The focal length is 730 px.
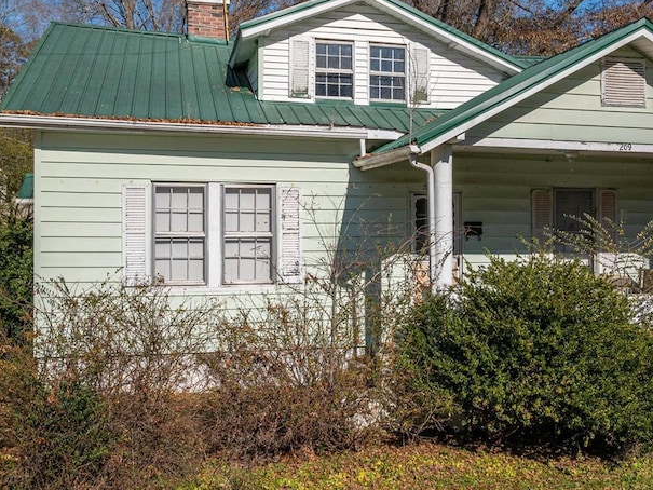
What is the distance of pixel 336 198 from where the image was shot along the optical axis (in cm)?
1037

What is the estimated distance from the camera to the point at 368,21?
11598 mm

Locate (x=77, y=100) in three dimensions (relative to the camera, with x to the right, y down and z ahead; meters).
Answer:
(-3.25, -1.89, 9.76)

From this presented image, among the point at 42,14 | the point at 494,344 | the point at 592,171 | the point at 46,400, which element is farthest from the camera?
the point at 42,14

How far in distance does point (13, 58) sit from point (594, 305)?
35364 mm

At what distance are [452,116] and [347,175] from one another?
2077 millimetres

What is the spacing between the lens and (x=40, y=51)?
452 inches

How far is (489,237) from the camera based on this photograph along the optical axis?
11.2 m

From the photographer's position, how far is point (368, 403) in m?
6.85

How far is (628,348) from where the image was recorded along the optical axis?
6.74 meters

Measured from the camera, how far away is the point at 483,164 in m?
11.2

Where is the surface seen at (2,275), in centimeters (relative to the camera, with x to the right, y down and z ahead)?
(-458, 43, 1069)

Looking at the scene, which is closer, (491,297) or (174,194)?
(491,297)

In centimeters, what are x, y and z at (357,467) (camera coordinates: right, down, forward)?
(29, 202, 662)

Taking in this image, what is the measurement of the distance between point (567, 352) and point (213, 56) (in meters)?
8.34

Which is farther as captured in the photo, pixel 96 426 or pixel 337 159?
pixel 337 159

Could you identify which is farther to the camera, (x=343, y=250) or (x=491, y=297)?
(x=343, y=250)

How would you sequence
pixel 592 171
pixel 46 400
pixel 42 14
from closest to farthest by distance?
pixel 46 400
pixel 592 171
pixel 42 14

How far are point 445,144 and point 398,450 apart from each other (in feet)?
11.3

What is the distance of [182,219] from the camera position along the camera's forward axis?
9986 millimetres

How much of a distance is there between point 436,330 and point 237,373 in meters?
2.05

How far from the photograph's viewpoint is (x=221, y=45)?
13049mm

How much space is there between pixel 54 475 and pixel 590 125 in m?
7.06
